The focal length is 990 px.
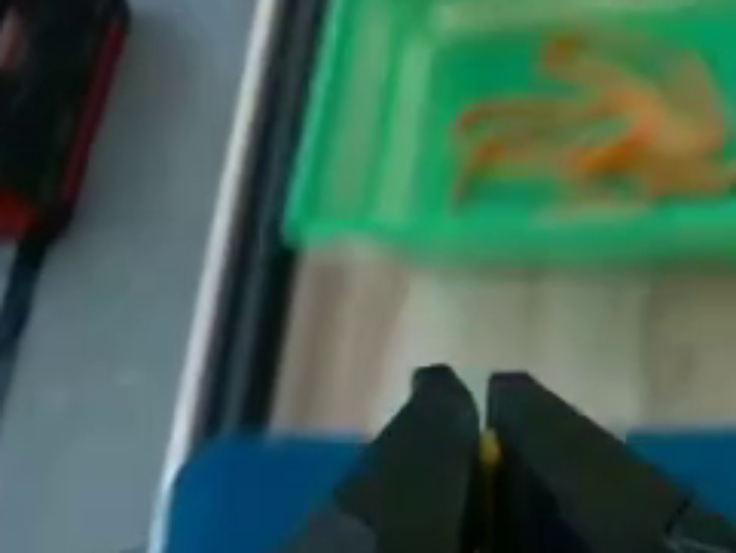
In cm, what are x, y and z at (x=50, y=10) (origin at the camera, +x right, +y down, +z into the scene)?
(-51.5, -43.2, 160.0)

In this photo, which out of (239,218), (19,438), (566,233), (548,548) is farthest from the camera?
(19,438)

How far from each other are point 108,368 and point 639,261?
4.307ft

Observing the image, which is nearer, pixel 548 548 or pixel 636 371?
pixel 548 548

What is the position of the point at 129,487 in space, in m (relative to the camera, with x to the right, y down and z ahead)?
(-0.336, 0.297, 1.416)

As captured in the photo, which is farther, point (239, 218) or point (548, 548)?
point (239, 218)

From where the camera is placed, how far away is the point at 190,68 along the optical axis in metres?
1.661

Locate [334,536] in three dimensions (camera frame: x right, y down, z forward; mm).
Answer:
(-2, 18, 70)

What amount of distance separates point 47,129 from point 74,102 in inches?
3.16

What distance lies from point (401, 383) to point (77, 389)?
1292 mm

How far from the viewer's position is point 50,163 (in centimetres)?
161.0

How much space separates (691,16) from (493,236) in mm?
113

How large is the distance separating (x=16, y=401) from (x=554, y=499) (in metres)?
1.619

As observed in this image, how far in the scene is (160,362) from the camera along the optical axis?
4.819ft

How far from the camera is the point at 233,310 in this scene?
350 millimetres

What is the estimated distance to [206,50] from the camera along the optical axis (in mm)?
1656

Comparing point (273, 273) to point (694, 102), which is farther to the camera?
point (273, 273)

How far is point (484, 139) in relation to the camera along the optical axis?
1.101 feet

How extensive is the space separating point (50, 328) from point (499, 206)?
1391mm

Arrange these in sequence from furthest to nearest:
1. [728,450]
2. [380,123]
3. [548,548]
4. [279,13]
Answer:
[279,13], [380,123], [728,450], [548,548]

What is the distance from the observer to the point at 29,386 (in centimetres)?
158.0

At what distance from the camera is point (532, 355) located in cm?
31.0

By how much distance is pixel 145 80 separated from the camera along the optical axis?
5.598 ft
